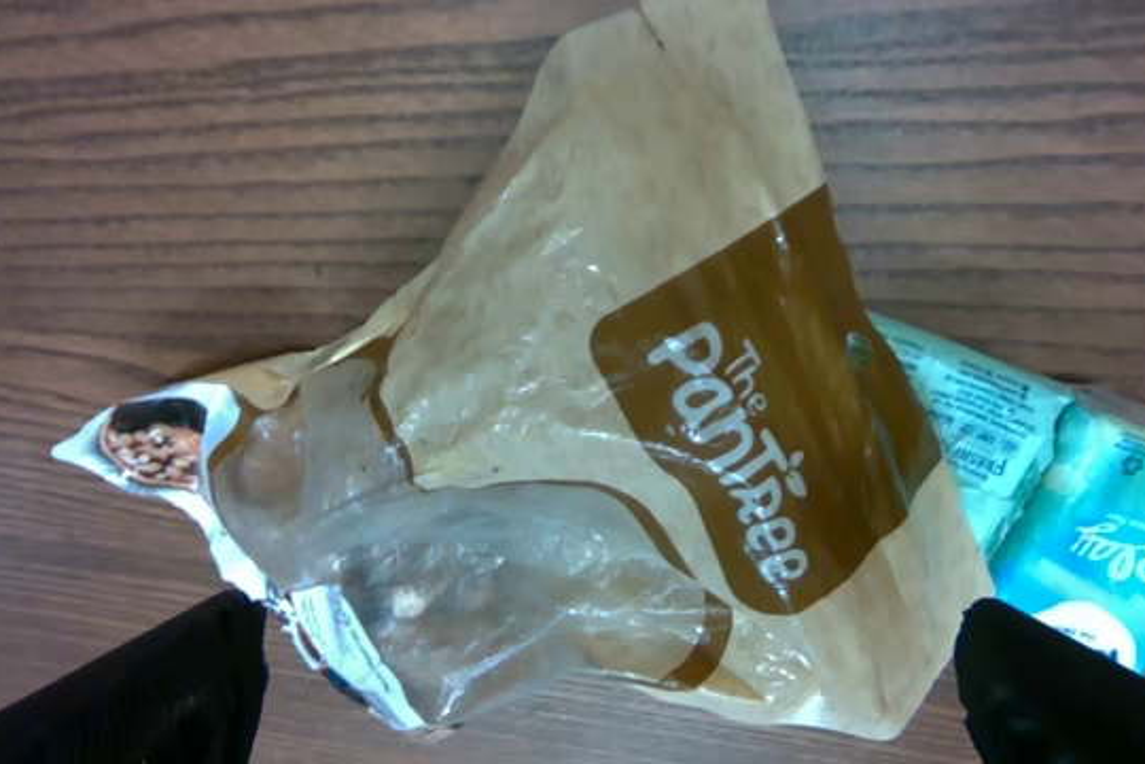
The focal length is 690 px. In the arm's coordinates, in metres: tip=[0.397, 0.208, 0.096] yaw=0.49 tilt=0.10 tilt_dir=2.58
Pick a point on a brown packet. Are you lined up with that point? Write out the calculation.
Brown packet: pixel (594, 474)
Spot straight below the gripper: (639, 483)
Error right in the picture ≈ -0.008 m
Error up in the picture ≈ 0.001 m
Picture right, in the arm's axes = (cos(yaw), sin(yaw)) = (cos(0.49), sin(0.49)) = (0.882, 0.471)
Picture up, in the arm's axes = (-sin(yaw), cos(yaw)) = (-0.471, 0.882)
Move = error right × picture right + error up × picture up = -0.008 × (0.882, 0.471) + 0.001 × (-0.471, 0.882) = (-0.008, -0.003) m
Goal = tip + move = (0.397, 0.208) + (-0.008, -0.003) = (0.389, 0.205) m
Distance to move = √((-0.008)² + (-0.003)²) = 0.009 m
Lined up (within 0.02 m)? 0.009 < 0.02, so yes
